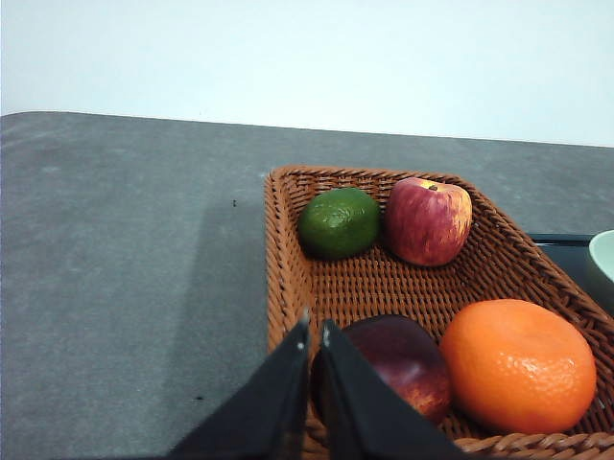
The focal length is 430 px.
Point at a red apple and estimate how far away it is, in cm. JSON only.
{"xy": [427, 218], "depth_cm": 34.0}
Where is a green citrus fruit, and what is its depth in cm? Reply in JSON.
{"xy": [340, 220], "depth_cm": 34.3}
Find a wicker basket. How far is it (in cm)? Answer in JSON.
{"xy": [500, 263], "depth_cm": 33.7}
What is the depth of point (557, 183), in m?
0.622
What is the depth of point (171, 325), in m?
0.305
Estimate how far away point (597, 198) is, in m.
0.585
